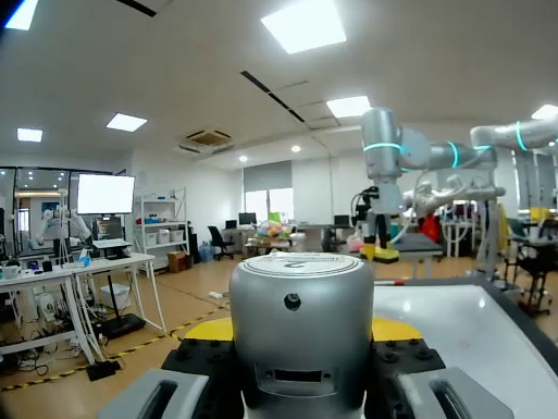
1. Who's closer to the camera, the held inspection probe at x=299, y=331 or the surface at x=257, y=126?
held inspection probe at x=299, y=331
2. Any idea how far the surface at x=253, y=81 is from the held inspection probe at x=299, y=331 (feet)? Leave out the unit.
9.3
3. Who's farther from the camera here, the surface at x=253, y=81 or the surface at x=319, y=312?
surface at x=253, y=81
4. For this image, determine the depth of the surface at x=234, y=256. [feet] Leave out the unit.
18.5
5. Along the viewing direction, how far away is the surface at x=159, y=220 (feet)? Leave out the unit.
13.7
